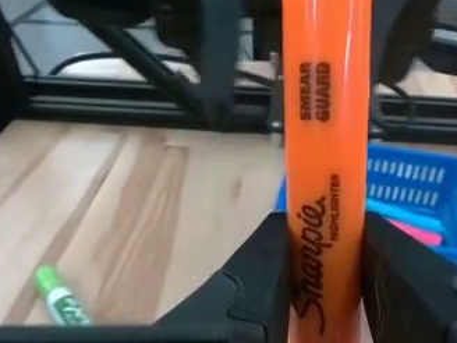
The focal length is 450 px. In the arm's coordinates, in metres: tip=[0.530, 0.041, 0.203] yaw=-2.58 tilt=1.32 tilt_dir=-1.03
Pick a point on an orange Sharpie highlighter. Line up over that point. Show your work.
Orange Sharpie highlighter: at (323, 106)
Spot straight below the gripper: (324, 227)
Gap right in the picture ≈ -0.005 m
Gap up in the picture ≈ -0.005 m, after correcting for the viewing angle (in raw pixels, the point is above the landing spot)
Picture right, in the arm's axes = (cos(yaw), sin(yaw)) = (cos(-2.58), sin(-2.58)) = (-0.846, -0.533)
Picture up, in the arm's axes = (-sin(yaw), cos(yaw)) = (0.533, -0.846)
Move = gap right · picture right + gap up · picture up = -0.005 · (-0.846, -0.533) + (-0.005) · (0.533, -0.846) = (0.002, 0.007) m
Goal = tip + move = (0.530, 0.041) + (0.002, 0.007) = (0.532, 0.048) m
Length of the move = √(0.002² + 0.007²) = 0.007 m
Lined up already (within 0.02 m)? 0.007 < 0.02, so yes
